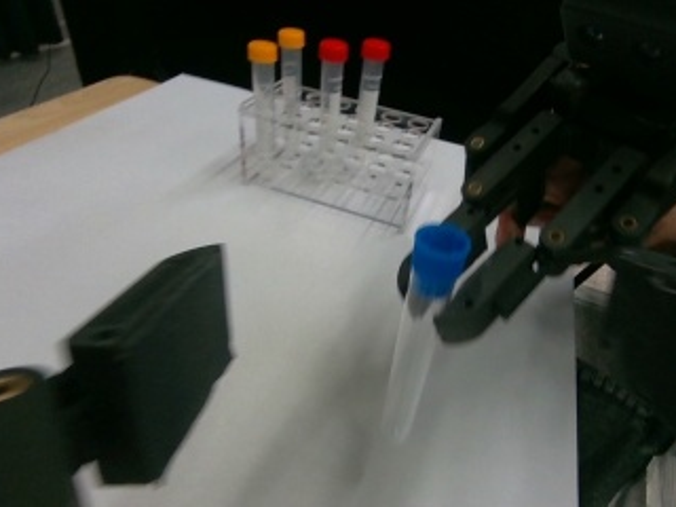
What is the direct line distance between the blue cap seen at (440, 252) and the smooth red plastic cap seen at (332, 47)?
=> approx. 26.7cm
Of the smooth red plastic cap seen at (332, 47) and the blue cap seen at (440, 252), which is a longer way from the camera?
=> the smooth red plastic cap
Check the length of the blue cap seen at (440, 252).
=> approx. 2.2cm
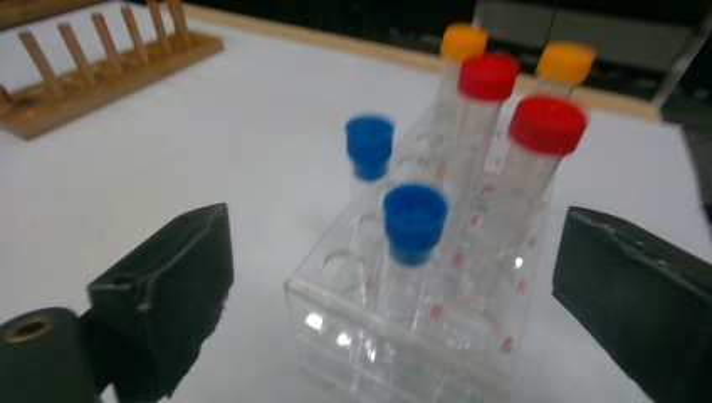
What is the direct line distance between the blue cap seen at (370, 128) and the red cap seen at (548, 125)?
=> approx. 5.3cm
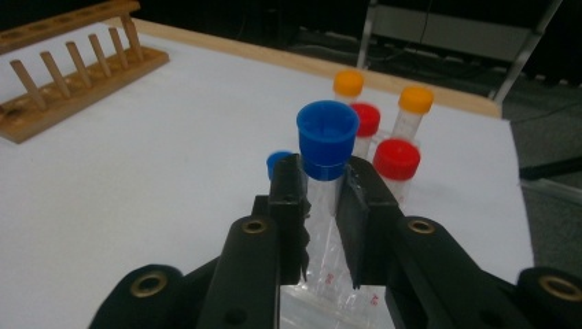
What is the direct line distance between the wooden rack seen at (51, 102) and the blue cap seen at (328, 122)?
=> approx. 41.9cm
